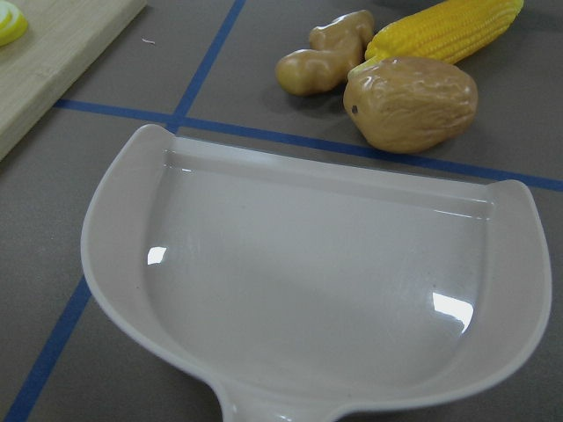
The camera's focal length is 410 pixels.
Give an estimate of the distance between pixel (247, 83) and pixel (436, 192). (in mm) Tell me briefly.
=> approx 172 mm
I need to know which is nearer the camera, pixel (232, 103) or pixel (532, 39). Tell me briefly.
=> Pixel (232, 103), by the look of it.
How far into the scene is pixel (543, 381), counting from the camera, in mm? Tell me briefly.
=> Looks like 200 mm.
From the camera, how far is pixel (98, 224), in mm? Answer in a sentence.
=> It's about 221 mm away.
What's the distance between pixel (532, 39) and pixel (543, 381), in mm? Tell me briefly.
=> Looks like 321 mm.
